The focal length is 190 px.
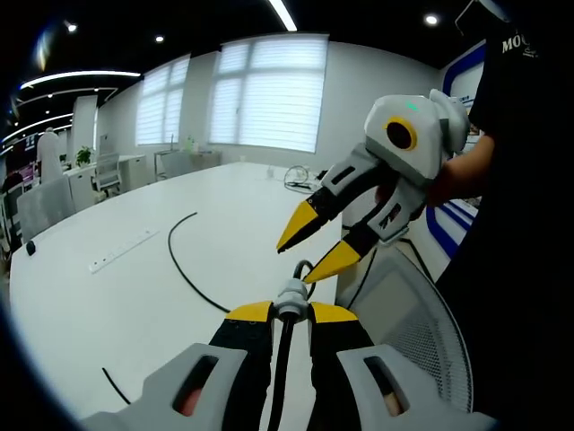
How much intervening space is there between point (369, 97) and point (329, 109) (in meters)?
0.558

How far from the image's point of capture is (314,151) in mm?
2339

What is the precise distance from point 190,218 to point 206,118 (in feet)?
8.894

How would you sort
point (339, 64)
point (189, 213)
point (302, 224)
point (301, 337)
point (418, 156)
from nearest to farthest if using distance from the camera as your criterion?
point (418, 156)
point (302, 224)
point (301, 337)
point (189, 213)
point (339, 64)

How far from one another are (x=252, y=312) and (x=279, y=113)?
264.3cm

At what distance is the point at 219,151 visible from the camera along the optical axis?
2.690 metres

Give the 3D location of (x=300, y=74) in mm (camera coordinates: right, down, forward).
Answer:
(135, -1917, 2016)

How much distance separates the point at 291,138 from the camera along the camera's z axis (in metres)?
2.370

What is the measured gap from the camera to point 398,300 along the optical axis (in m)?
0.256

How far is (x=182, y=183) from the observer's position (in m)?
1.092

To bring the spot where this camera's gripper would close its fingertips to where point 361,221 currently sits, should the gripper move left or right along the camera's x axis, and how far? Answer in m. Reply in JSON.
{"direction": "right", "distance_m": 0.059}

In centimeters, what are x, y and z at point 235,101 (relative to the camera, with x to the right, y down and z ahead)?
(-81.6, -175.3, 237.2)

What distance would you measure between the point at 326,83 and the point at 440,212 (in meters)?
2.088

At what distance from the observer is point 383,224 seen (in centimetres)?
14.7

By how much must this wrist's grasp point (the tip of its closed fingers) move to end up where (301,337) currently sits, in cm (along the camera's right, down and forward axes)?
(1.8, 15.5, 17.7)

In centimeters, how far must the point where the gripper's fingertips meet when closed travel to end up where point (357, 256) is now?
6.6

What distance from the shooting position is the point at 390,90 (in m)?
1.744

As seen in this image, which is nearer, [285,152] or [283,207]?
[283,207]

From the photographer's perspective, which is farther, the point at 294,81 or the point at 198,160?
the point at 198,160

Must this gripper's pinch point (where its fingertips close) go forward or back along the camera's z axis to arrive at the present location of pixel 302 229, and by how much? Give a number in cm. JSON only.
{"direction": "forward", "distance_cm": 5.3}

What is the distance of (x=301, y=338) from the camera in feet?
0.954

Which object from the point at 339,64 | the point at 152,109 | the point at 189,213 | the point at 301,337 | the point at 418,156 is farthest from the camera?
the point at 152,109

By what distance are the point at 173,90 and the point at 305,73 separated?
8.625 feet

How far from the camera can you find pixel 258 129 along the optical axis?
2.444 meters

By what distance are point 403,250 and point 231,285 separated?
247.3cm

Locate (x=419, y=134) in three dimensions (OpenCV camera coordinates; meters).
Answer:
(0.092, -0.060, 0.103)
